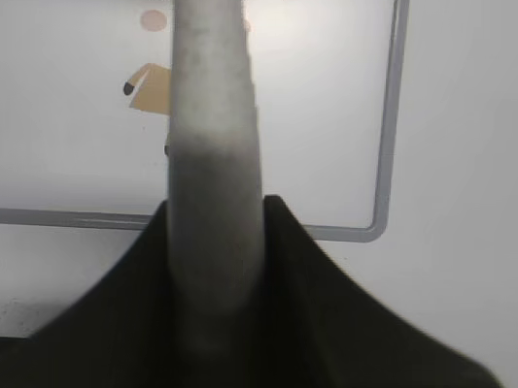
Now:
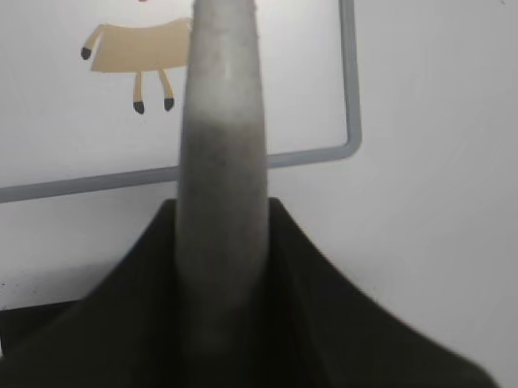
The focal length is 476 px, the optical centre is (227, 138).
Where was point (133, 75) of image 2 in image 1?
[168, 118]
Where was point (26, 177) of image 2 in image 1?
[40, 201]
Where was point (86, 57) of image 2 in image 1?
[127, 93]
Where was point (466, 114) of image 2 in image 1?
[497, 219]
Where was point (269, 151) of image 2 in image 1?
hidden
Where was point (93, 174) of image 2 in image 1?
[109, 210]
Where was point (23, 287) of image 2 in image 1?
[11, 315]
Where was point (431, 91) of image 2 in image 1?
[464, 188]
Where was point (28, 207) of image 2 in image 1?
[35, 232]
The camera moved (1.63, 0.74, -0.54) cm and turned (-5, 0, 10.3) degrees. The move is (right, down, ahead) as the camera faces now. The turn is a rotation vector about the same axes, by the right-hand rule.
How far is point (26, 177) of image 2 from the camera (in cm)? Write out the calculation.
In image 1: (40, 201)
Lens distortion: small
With the camera's turn undone = (40, 201) rotated by (5, 0, -10.3) degrees = (52, 191)
Disparity in x = 52 - 26 = 26 px
Pixels from centre = 52 - 227 = -175 px
Depth = (focal length · move right - pixels from centre · move ahead) / disparity = (476 · 1.63 - (-175) · (-0.54)) / 26 = (775.88 - 94.5) / 26 = 681.38 / 26 = 26.2 cm
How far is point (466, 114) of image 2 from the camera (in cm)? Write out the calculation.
In image 1: (497, 219)
Lens distortion: small
With the camera's turn undone = (497, 219) rotated by (5, 0, -10.3) degrees = (502, 128)
Disparity in x = 502 - 466 = 36 px
Pixels from centre = 502 - 227 = 275 px
Depth = (focal length · move right - pixels from centre · move ahead) / disparity = (476 · 1.63 - 275 · (-0.54)) / 36 = (775.88 - (-148.5)) / 36 = 924.38 / 36 = 25.7 cm
